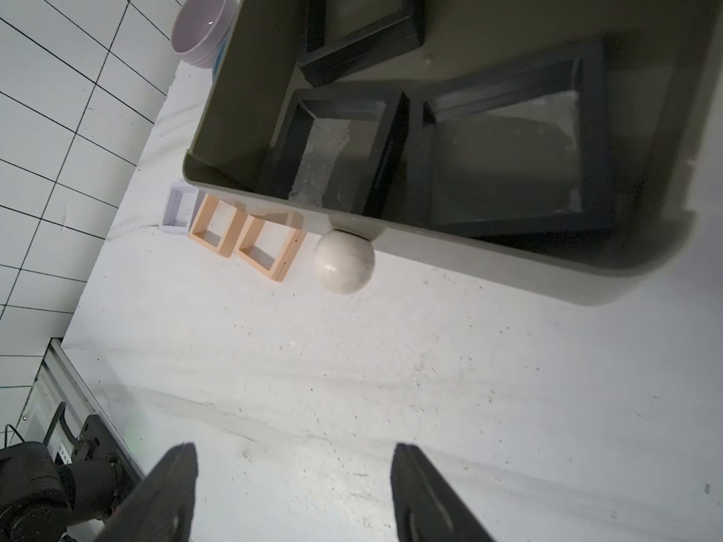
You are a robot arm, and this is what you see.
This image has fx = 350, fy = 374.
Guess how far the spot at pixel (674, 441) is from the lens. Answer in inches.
about 9.8 in
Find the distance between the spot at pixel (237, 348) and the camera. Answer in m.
about 0.384 m
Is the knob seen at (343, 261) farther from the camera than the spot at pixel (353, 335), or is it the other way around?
the spot at pixel (353, 335)
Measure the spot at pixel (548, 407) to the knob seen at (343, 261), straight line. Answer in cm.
about 20.2 cm
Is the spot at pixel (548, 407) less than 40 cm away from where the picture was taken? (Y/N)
Y
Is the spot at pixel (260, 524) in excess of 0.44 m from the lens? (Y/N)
N
